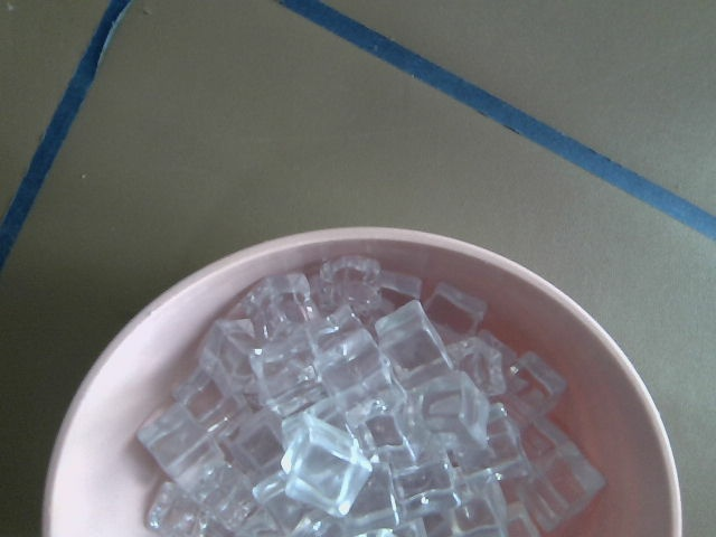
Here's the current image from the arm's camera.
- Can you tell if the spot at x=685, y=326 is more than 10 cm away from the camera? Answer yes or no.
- yes
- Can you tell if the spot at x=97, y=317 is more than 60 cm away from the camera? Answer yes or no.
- no
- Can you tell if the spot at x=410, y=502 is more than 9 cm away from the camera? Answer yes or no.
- yes
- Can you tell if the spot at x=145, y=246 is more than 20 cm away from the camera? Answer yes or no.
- yes
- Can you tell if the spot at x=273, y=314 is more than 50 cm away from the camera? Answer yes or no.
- no
